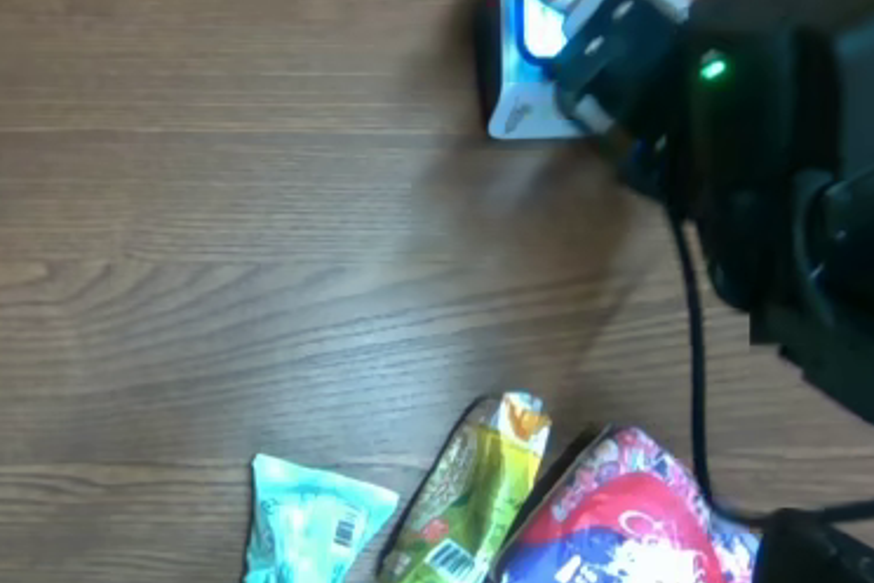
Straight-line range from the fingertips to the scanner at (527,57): 424 mm.
